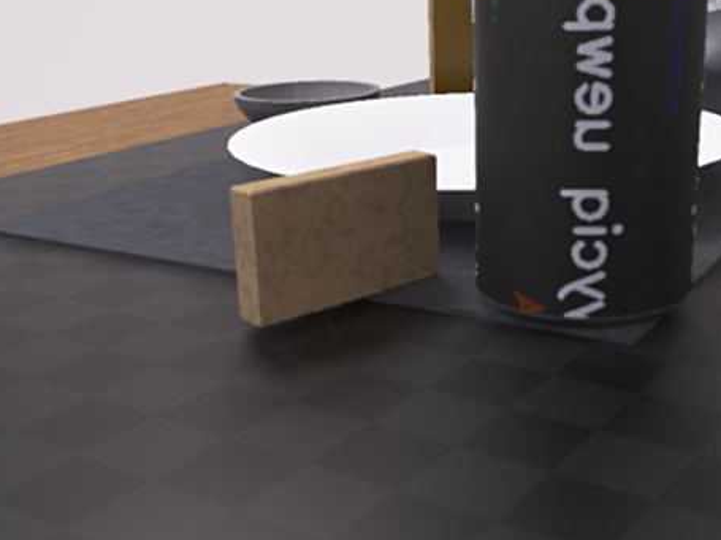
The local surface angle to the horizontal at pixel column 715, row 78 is 90°.
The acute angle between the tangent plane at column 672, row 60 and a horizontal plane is 90°.
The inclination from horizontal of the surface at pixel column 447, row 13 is 90°.
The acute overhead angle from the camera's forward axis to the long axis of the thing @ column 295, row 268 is 52°.
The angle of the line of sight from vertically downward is 73°.
